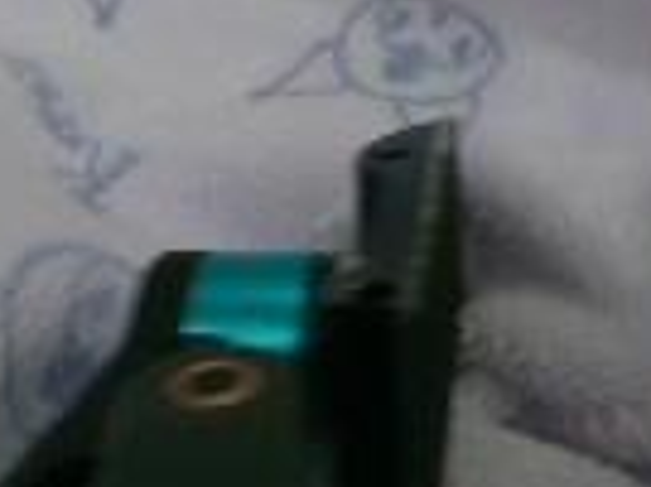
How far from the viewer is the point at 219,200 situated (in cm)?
11.1

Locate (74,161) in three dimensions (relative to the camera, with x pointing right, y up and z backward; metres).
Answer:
(-0.026, 0.009, -0.115)

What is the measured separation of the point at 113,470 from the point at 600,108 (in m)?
0.07

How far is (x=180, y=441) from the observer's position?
6.6cm

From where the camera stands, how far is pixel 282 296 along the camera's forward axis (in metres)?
0.08

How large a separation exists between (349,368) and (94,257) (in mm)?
39

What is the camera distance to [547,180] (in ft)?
0.32

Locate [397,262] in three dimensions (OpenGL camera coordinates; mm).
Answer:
(5, -1, -77)

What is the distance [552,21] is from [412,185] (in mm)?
36

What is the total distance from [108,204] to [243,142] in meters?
0.01

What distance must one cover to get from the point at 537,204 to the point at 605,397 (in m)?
0.02

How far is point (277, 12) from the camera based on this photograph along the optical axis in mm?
122

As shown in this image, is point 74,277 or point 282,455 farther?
point 74,277

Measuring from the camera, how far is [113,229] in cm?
10.9

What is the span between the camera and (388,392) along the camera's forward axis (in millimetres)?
74

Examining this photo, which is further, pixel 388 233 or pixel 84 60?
pixel 84 60

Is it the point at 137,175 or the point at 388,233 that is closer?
the point at 388,233

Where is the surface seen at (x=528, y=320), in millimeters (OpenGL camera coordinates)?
(19, -7, -97)

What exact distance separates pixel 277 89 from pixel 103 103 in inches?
0.75

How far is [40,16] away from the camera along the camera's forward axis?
128mm

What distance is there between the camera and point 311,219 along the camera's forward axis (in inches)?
4.30
